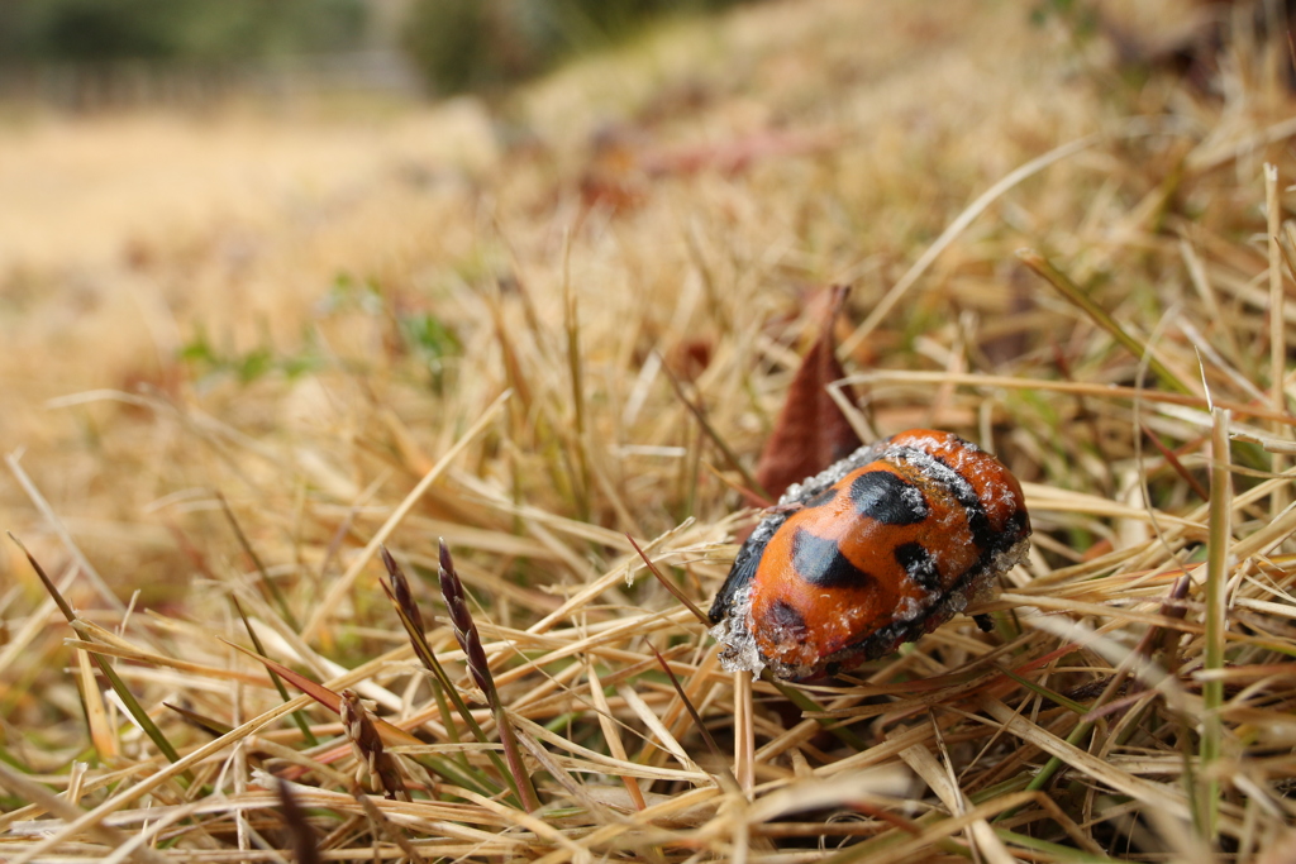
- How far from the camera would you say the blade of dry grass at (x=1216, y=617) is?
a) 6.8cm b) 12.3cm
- a) 6.8cm
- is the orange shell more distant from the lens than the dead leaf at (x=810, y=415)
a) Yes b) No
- b) No
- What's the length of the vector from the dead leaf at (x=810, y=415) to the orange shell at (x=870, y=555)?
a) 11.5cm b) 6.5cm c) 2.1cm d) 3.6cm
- d) 3.6cm
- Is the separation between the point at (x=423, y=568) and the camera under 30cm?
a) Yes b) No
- a) Yes
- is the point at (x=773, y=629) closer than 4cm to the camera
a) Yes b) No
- b) No
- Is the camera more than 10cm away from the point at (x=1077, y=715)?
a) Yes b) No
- b) No
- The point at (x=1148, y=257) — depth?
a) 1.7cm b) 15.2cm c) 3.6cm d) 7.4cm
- b) 15.2cm
